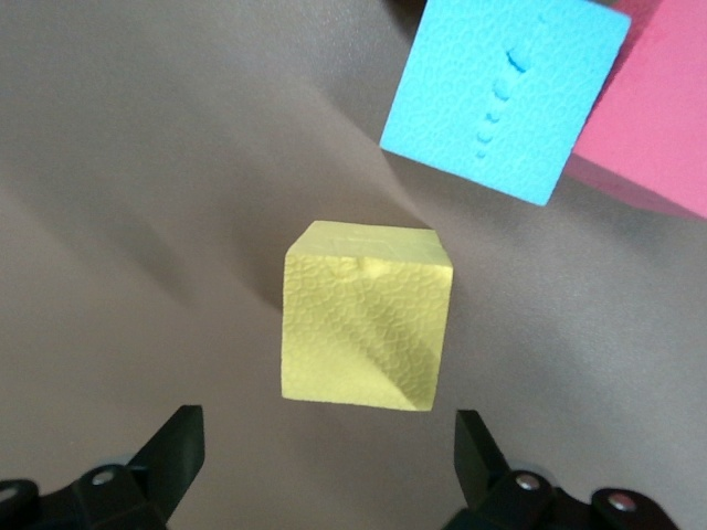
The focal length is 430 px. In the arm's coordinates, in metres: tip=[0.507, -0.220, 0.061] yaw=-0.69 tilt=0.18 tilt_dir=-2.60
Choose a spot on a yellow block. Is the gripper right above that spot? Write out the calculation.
Yellow block: at (367, 287)
Going straight down, the gripper lands at: (344, 354)
Gap right in the image ≈ 0.015 m
Gap up in the image ≈ 0.058 m
Image right, in the arm's axes = (cos(yaw), sin(yaw)) = (cos(-0.69), sin(-0.69)) = (0.771, -0.637)
Image up, in the arm's axes = (-sin(yaw), cos(yaw)) = (0.637, 0.771)
Move = gap right × image right + gap up × image up = 0.015 × (0.771, -0.637) + 0.058 × (0.637, 0.771) = (0.049, 0.035) m
Target = tip + move = (0.507, -0.220) + (0.049, 0.035) = (0.556, -0.185) m
Length of the move = √(0.049² + 0.035²) = 0.060 m
Lined up (within 0.02 m)? 0.060 ≥ 0.02, so no
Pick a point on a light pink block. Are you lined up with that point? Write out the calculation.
Light pink block: at (639, 151)
Going straight down, the gripper lands at: (344, 354)
Gap right in the image ≈ 0.102 m
Gap up in the image ≈ 0.102 m
Image right, in the arm's axes = (cos(yaw), sin(yaw)) = (cos(-0.69), sin(-0.69)) = (0.771, -0.637)
Image up, in the arm's axes = (-sin(yaw), cos(yaw)) = (0.637, 0.771)
Move = gap right × image right + gap up × image up = 0.102 × (0.771, -0.637) + 0.102 × (0.637, 0.771) = (0.144, 0.014) m
Target = tip + move = (0.507, -0.220) + (0.144, 0.014) = (0.651, -0.206) m
Length of the move = √(0.144² + 0.014²) = 0.145 m
Lined up (within 0.02 m)? 0.145 ≥ 0.02, so no
